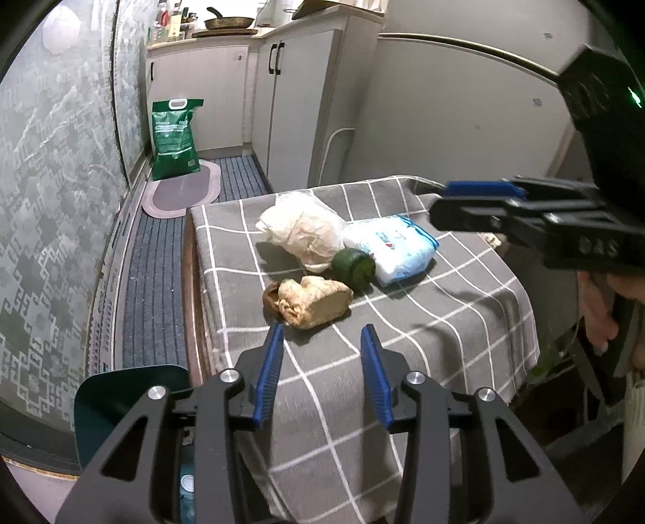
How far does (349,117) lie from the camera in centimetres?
48.3

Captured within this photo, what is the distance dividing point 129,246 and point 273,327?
865 millimetres

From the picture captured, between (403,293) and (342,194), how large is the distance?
0.109 metres

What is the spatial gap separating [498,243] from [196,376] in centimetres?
31.6

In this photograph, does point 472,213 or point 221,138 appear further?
point 221,138

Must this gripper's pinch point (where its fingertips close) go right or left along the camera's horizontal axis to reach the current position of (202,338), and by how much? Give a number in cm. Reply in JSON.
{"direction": "left", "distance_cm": 6.3}

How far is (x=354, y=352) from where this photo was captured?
124mm

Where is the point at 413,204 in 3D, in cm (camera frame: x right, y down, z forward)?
(10.1, -6.7, 24.8)

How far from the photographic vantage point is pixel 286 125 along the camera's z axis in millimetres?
687

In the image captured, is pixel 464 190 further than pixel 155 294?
No

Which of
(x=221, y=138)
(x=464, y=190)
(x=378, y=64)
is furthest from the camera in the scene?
(x=221, y=138)

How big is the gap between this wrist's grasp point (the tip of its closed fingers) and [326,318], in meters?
0.012

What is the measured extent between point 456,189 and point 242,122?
1.348 metres

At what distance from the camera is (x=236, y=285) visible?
0.477 ft

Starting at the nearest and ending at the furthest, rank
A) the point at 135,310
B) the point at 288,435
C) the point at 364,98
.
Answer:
the point at 288,435 < the point at 364,98 < the point at 135,310

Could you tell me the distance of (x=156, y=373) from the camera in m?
0.250

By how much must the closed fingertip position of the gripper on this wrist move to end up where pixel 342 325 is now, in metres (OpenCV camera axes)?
(0.014, 0.000, 0.016)

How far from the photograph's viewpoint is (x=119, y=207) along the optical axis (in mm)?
642

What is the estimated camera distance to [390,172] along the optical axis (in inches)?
16.37

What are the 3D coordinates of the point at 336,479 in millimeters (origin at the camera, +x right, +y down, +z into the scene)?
(8, 103, 88)

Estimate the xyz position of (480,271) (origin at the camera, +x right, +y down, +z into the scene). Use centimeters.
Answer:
(15.0, 0.4, 19.7)

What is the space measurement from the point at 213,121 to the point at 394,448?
4.717ft

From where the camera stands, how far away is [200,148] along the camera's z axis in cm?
115.3

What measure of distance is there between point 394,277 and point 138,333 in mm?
670

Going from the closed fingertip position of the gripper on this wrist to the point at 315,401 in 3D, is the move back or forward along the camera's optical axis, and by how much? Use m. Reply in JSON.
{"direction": "back", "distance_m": 0.032}

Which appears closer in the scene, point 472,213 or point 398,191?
point 472,213

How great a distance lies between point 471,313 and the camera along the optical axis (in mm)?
151
